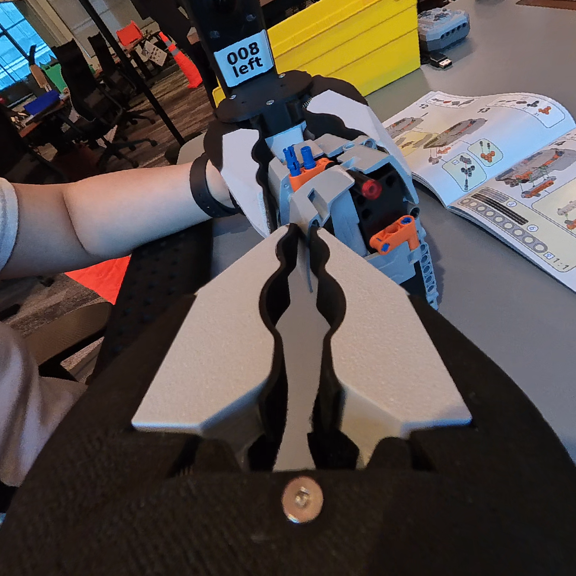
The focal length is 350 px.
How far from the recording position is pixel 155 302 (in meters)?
0.319

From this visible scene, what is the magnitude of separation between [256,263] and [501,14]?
1.975ft

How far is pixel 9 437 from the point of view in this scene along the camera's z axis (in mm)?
280

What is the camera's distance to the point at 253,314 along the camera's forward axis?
90 millimetres

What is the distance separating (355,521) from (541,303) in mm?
192

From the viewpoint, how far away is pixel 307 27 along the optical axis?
1.803 feet

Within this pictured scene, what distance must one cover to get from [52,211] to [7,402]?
20.6 centimetres

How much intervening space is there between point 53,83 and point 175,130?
2.438m

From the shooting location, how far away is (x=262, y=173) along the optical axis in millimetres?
185

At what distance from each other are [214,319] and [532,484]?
70 mm

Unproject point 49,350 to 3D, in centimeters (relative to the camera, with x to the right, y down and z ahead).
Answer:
(-35.4, 8.8, 55.6)

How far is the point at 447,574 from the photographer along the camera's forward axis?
1.79 inches

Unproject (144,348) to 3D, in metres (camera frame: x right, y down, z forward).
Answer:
(-0.032, 0.013, 0.083)

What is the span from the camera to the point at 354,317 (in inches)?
3.45

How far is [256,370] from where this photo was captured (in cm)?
7.7

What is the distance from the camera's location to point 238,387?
0.074 meters

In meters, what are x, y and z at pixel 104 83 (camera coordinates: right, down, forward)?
(-2.018, -2.296, 3.787)
